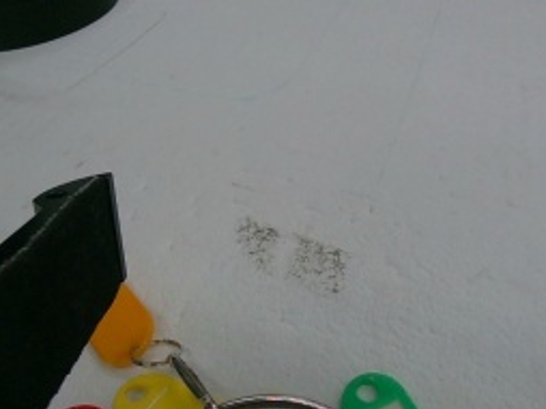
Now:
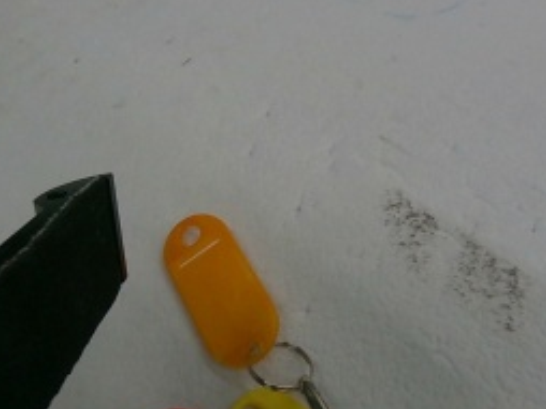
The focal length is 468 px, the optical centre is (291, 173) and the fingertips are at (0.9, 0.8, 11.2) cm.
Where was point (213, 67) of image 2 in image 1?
[101, 164]
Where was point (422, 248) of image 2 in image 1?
[267, 252]
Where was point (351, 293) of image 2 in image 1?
[214, 294]
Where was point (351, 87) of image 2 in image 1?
[208, 155]
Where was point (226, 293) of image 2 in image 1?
[113, 314]
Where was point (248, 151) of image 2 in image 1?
[130, 216]
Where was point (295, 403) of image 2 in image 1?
[170, 378]
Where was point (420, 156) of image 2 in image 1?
[263, 190]
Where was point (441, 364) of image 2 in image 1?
[285, 328]
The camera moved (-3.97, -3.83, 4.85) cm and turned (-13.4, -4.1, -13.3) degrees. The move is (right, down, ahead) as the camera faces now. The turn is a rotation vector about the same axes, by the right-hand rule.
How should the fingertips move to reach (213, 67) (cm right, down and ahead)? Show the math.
Match in image 1: (101, 164)
Lens distortion: small
Corrected for the turn = (101, 164) rotated by (13.4, 4.1, 13.3) degrees = (152, 13)
Parallax in x = 152 - 213 = -61 px
Pixels from centre = 152 - 291 = -139 px
Depth = (focal length * move right - pixels from centre * move ahead) / parallax = (468 * (-3.97) - (-139) * 4.85) / (-61) = (-1857.96 - (-674.15)) / (-61) = -1183.81 / (-61) = 19.4 cm
Right of the camera = (x - centre x) * depth / focal length = (213 - 291) * 19.4 / 468 = -3.2 cm
Down from the camera = (y - centre y) * depth / focal length = (67 - 173) * 19.4 / 468 = -4.4 cm
Offset = (right, down, depth) - fingertips = (-3.2, -4.4, 19.4) - (0.9, 0.8, 11.2) = (-4.1, -5.2, 8.2) cm
Between the fingers? no
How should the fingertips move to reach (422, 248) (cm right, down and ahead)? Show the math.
Match in image 1: (267, 252)
Lens distortion: small
Corrected for the turn = (267, 252) rotated by (13.4, 4.1, 13.3) degrees = (296, 139)
Parallax in x = 296 - 422 = -126 px
Pixels from centre = 296 - 291 = 5 px
Depth = (focal length * move right - pixels from centre * move ahead) / parallax = (468 * (-3.97) - 5 * 4.85) / (-126) = (-1857.96 - 24.25) / (-126) = -1882.21 / (-126) = 14.9 cm
Right of the camera = (x - centre x) * depth / focal length = (422 - 291) * 14.9 / 468 = 4.2 cm
Down from the camera = (y - centre y) * depth / focal length = (248 - 173) * 14.9 / 468 = 2.4 cm
Offset = (right, down, depth) - fingertips = (4.2, 2.4, 14.9) - (0.9, 0.8, 11.2) = (3.3, 1.6, 3.7) cm
Between the fingers? no
